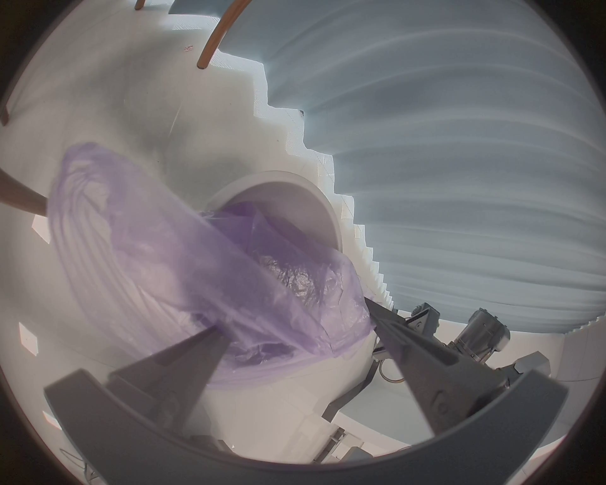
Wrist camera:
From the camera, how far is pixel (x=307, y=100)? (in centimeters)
35.7 cm
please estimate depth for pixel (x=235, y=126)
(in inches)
13.2 in
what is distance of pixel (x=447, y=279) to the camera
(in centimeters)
75.3 cm
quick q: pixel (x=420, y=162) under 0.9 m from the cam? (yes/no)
yes
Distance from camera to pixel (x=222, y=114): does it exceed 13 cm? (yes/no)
yes
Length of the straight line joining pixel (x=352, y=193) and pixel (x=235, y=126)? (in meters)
0.422 m
